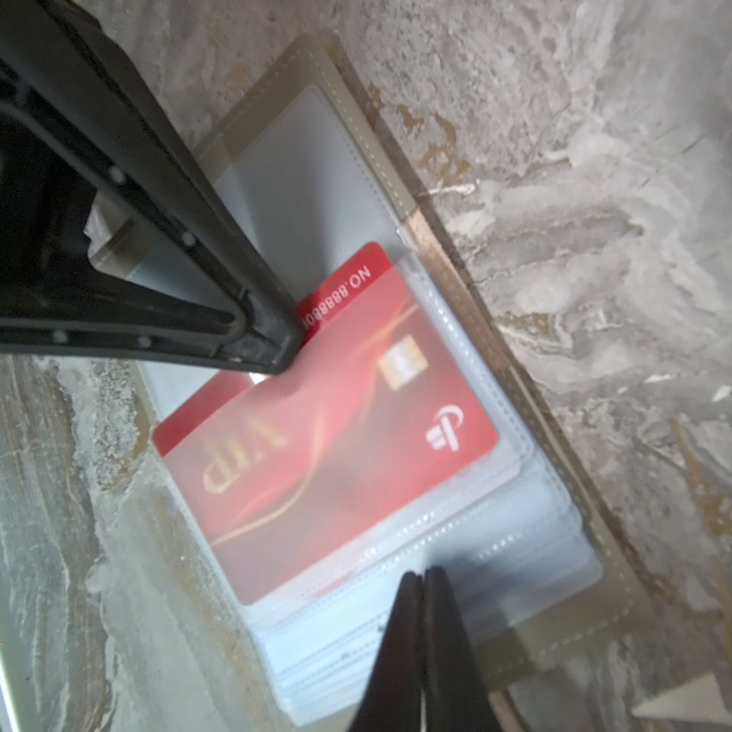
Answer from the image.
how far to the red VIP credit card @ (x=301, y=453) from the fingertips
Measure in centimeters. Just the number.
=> 4.2
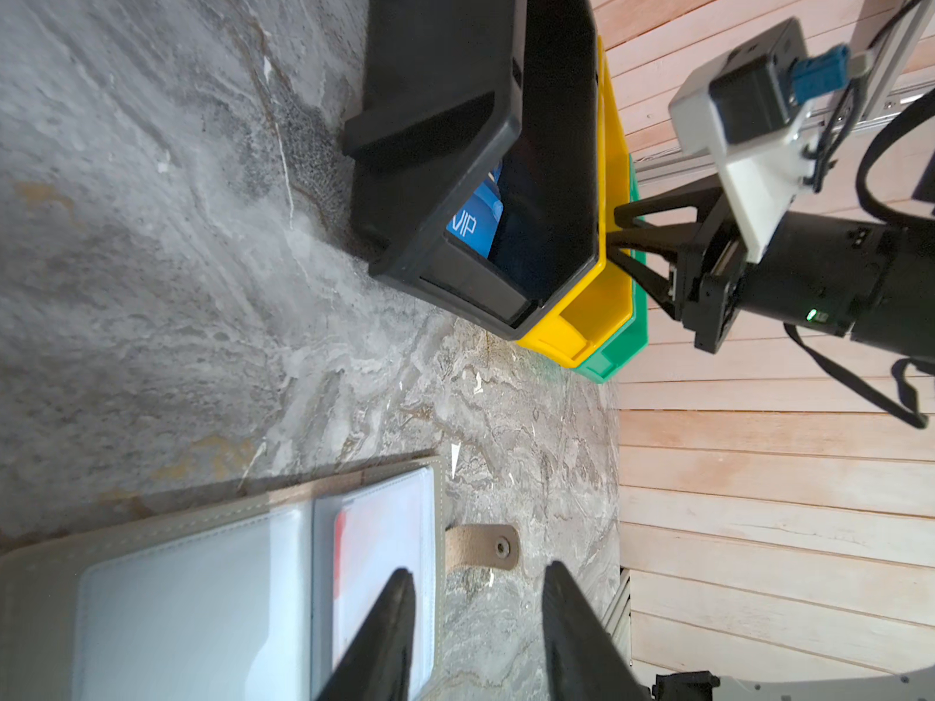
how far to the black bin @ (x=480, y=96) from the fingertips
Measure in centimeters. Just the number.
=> 13.4
